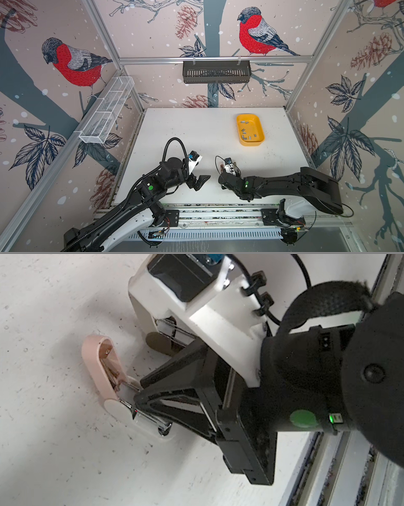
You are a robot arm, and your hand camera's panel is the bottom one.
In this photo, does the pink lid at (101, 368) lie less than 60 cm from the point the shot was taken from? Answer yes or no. Yes.
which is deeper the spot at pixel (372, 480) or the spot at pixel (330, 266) The spot at pixel (330, 266).
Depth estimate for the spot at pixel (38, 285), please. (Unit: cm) 33 cm.
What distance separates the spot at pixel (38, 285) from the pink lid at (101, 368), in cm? 14 cm.
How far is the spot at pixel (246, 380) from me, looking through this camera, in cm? 21 cm.
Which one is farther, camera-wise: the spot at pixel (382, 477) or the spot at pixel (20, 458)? The spot at pixel (382, 477).
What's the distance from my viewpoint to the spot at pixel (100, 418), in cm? 30 cm.
